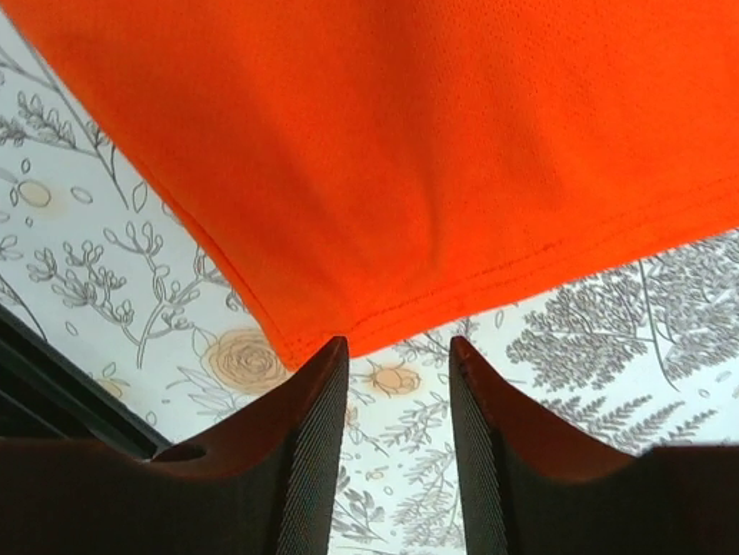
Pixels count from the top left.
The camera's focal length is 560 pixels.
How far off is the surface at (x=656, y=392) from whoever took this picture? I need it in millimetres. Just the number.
242
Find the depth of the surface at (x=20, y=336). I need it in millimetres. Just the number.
214
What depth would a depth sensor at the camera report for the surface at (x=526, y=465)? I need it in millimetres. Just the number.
66
